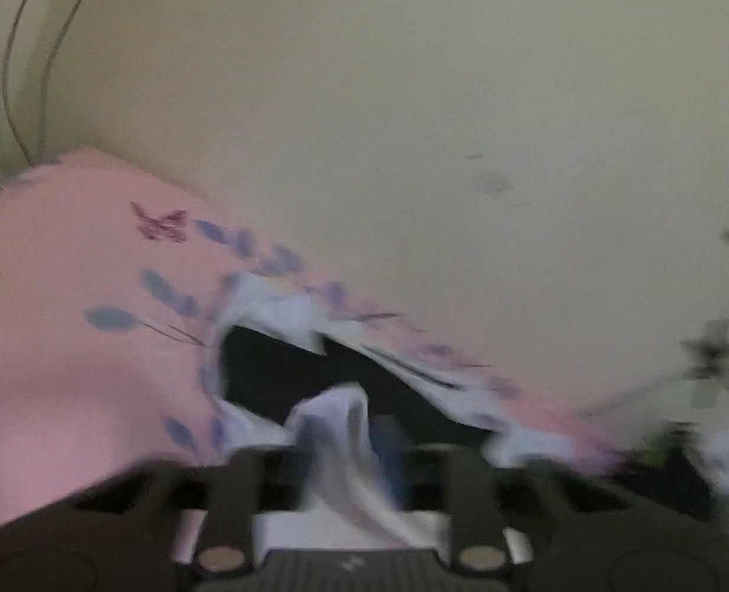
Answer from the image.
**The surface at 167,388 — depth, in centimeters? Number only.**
28.0

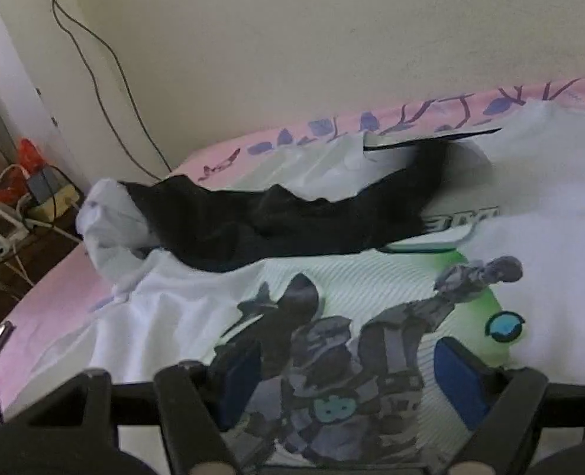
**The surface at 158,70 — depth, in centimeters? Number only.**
65.0

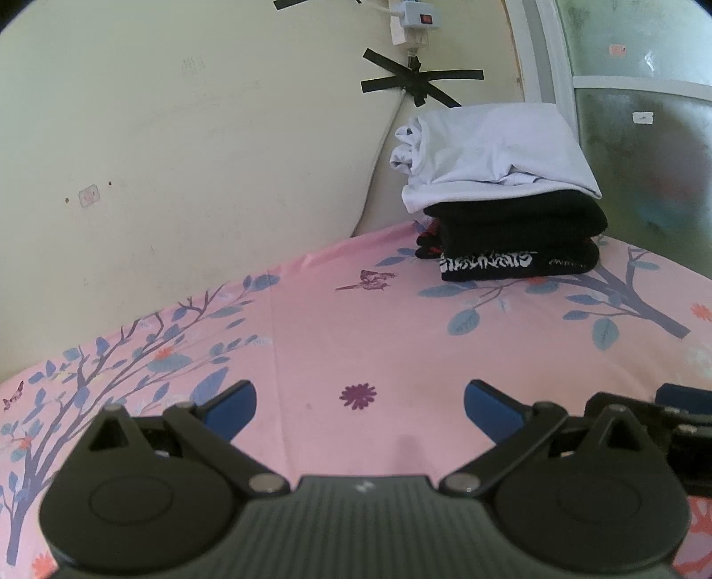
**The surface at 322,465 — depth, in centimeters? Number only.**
18.4

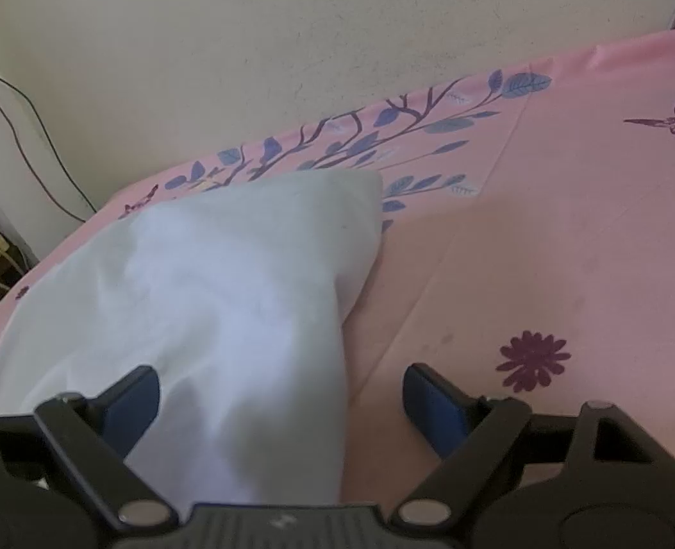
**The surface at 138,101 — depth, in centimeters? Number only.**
58.2

